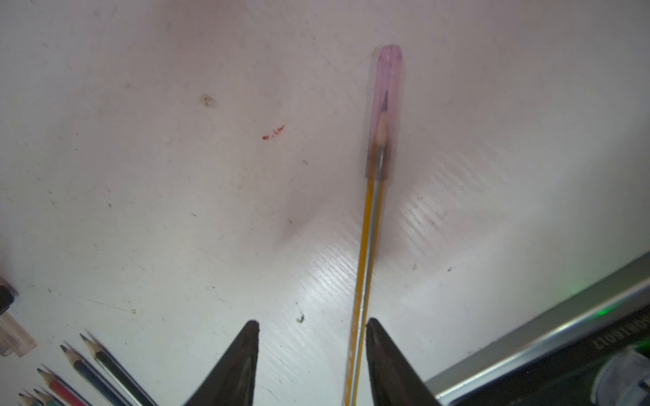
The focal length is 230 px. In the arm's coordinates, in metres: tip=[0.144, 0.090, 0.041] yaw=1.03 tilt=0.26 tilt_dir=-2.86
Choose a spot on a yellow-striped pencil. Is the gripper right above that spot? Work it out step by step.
Yellow-striped pencil: pixel (365, 246)
Where the gripper would land: (328, 279)
Offset right in the image ≈ 0.019 m
Offset up in the image ≈ 0.022 m
Image right, in the arm's axes = (cos(yaw), sin(yaw)) = (cos(1.03), sin(1.03)) = (0.515, 0.857)
Image up, in the arm's axes = (-sin(yaw), cos(yaw)) = (-0.857, 0.515)
Move = offset right × image right + offset up × image up = 0.019 × (0.515, 0.857) + 0.022 × (-0.857, 0.515) = (-0.009, 0.028) m
Goal = tip + move = (0.144, 0.090) + (-0.009, 0.028) = (0.135, 0.118) m
Distance to move = √((-0.009)² + 0.028²) = 0.029 m
Lined up (within 0.02 m)? 0.029 ≥ 0.02, so no
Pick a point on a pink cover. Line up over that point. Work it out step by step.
Pink cover: pixel (385, 105)
Where the gripper would land: (328, 279)
Offset right in the image ≈ 0.023 m
Offset up in the image ≈ 0.086 m
Image right, in the arm's axes = (cos(yaw), sin(yaw)) = (cos(1.03), sin(1.03)) = (0.515, 0.857)
Image up, in the arm's axes = (-sin(yaw), cos(yaw)) = (-0.857, 0.515)
Move = offset right × image right + offset up × image up = 0.023 × (0.515, 0.857) + 0.086 × (-0.857, 0.515) = (-0.062, 0.064) m
Goal = tip + move = (0.144, 0.090) + (-0.062, 0.064) = (0.082, 0.154) m
Distance to move = √((-0.062)² + 0.064²) = 0.089 m
Lined up already (within 0.02 m)? 0.089 ≥ 0.02, so no
